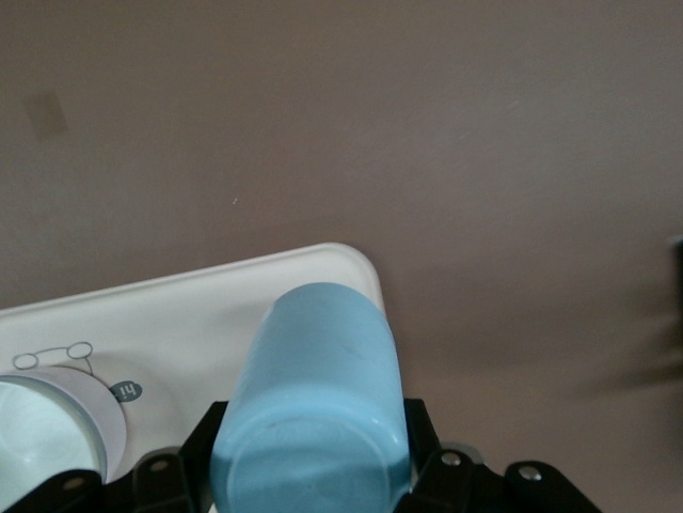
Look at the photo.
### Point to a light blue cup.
<315, 395>

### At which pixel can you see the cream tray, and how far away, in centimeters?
<180, 321>, 30 centimetres

